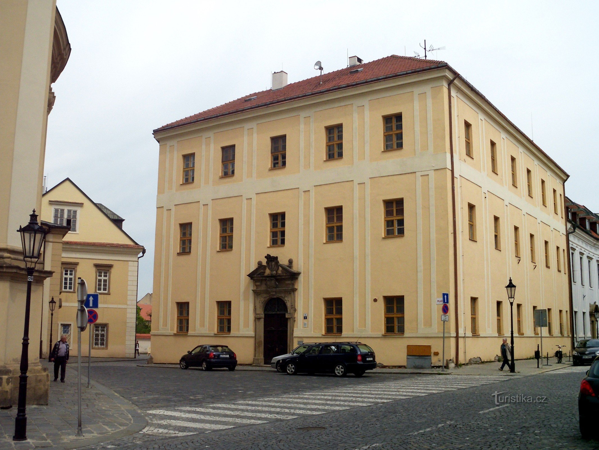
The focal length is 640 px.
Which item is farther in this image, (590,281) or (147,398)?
(590,281)

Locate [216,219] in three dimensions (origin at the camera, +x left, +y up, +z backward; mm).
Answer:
(4711, 328, -36345)

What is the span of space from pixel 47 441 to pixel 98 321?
40285 millimetres

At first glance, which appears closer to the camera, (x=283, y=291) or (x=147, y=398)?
(x=147, y=398)

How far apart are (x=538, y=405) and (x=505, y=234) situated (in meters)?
22.6

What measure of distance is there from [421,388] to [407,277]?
34.6ft

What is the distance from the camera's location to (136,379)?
81.6 feet

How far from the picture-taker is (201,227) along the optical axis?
3688cm

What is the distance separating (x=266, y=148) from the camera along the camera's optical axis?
35032 mm

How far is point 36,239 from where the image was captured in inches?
449

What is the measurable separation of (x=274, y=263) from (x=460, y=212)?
9.75 m

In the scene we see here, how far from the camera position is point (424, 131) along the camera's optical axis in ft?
97.5

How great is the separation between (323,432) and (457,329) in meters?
18.6

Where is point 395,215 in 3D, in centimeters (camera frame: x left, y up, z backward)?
(-454, 46, -3023)

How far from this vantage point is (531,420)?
37.4ft

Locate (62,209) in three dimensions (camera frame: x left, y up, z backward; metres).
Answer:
(18.67, 1.18, -50.28)

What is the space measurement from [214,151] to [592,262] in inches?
1433

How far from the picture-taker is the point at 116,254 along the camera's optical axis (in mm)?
50440

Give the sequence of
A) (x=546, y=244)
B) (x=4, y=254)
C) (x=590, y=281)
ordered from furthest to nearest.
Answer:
(x=590, y=281) > (x=546, y=244) > (x=4, y=254)

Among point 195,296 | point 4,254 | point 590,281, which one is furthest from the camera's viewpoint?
point 590,281

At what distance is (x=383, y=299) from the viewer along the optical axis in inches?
1169

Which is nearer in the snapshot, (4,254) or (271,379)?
(4,254)

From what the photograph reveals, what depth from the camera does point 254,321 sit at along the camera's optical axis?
33.4 m
